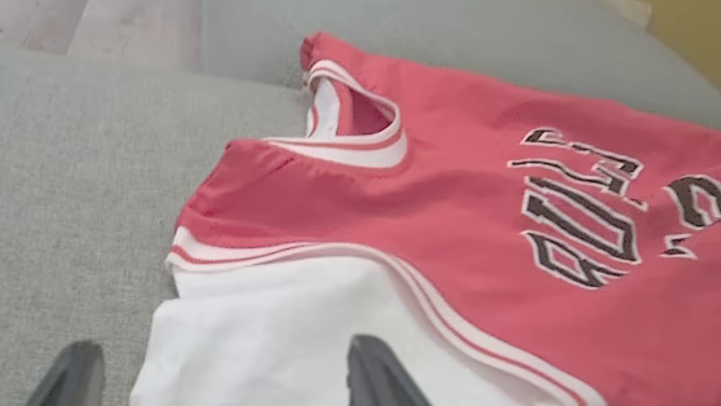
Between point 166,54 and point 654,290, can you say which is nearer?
point 654,290

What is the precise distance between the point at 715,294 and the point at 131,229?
222mm

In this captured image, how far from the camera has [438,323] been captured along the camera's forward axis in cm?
21.8

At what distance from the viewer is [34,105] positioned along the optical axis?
29.3cm

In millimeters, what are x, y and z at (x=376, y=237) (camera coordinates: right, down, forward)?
(6, 13, 252)

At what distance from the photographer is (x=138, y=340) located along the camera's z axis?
18.4 centimetres

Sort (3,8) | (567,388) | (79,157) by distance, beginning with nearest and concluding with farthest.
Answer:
(567,388), (79,157), (3,8)

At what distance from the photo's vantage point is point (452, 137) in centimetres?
36.2

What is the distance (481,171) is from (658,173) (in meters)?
0.13

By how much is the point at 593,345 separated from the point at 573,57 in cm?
55.4

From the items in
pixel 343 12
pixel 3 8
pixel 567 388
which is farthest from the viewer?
pixel 3 8

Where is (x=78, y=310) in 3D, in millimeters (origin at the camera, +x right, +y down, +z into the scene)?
(-89, 33, 187)

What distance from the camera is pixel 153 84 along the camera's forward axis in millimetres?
356

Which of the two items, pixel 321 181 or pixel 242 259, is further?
pixel 321 181

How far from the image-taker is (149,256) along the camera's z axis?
0.716 feet

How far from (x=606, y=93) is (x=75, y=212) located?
603mm

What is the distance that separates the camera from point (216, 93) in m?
0.37

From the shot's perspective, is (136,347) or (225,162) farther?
(225,162)

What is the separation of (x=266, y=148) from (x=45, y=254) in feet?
0.29

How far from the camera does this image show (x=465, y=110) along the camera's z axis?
39.1cm

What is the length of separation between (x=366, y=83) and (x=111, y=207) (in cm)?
18.5

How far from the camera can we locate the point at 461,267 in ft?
0.84

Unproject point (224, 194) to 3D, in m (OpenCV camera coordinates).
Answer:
(-0.049, -0.004, 0.229)
